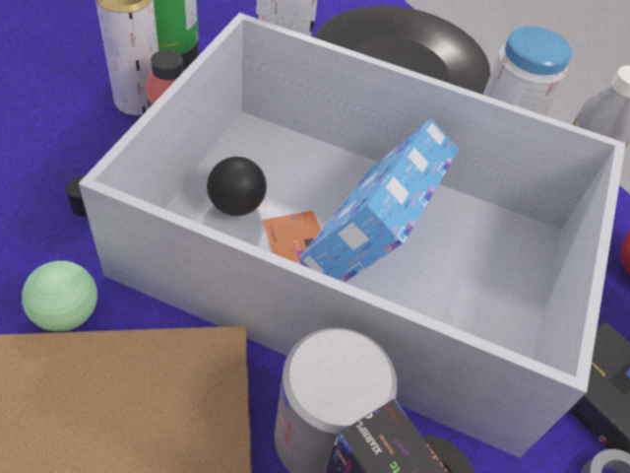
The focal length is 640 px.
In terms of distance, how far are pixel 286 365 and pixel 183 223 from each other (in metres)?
0.129

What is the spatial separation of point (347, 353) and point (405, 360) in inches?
2.61

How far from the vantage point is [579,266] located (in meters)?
0.518

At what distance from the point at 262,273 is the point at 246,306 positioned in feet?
0.180

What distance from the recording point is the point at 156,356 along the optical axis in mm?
497

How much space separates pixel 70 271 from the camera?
500 millimetres

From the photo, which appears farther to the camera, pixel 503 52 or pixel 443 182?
pixel 443 182

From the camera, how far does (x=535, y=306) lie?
23.12 inches

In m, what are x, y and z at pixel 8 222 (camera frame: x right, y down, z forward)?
(-0.285, -0.013, 0.589)

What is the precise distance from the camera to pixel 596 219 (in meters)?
0.525

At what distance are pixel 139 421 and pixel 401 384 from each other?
7.80 inches

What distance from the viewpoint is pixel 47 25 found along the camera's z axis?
0.779 meters

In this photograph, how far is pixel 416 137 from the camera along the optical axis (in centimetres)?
56.1

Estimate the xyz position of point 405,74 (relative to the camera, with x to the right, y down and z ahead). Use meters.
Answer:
(0.084, -0.151, 0.593)

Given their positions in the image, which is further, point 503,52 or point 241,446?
point 503,52

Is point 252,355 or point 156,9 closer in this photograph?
point 252,355

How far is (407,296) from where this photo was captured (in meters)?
0.580
